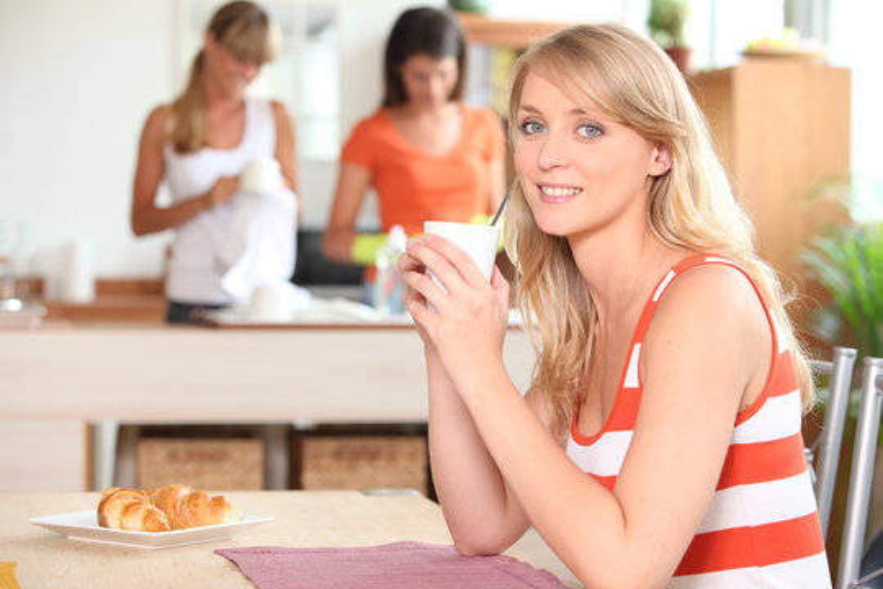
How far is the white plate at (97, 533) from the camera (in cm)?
131.8
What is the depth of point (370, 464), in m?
3.23
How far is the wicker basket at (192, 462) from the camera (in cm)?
317.2
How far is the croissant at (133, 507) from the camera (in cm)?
130.8
